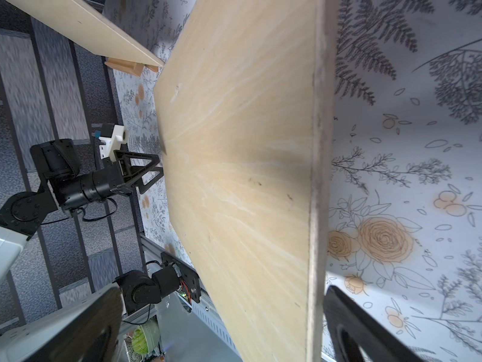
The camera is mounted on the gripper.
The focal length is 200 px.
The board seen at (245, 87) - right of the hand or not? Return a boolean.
true
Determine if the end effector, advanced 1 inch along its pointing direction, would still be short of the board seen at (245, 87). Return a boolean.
true
